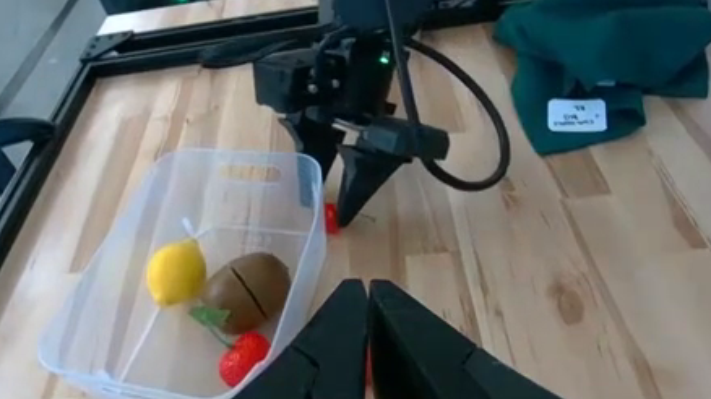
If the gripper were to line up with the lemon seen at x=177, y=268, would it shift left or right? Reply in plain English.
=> Relative to my fingers, the lemon seen at x=177, y=268 is on my left.
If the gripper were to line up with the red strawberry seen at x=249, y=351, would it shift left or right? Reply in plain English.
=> Relative to my fingers, the red strawberry seen at x=249, y=351 is on my left.
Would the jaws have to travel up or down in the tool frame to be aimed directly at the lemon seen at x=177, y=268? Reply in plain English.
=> In the gripper frame, pointing straight at the lemon seen at x=177, y=268 requires the gripper to move down.
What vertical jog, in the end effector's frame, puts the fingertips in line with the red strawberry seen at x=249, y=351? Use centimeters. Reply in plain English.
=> The up/down move of the end effector in its own frame that lines it up with the red strawberry seen at x=249, y=351 is 16.4 centimeters down.
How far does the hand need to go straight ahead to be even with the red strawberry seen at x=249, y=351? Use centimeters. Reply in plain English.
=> The red strawberry seen at x=249, y=351 lies ahead of the gripper tips, along the gripper axis, by 22.5 centimeters.
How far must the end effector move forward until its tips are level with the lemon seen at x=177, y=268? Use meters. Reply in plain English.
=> The along-axis distance from the fingertips to the lemon seen at x=177, y=268 works out to 0.281 meters.
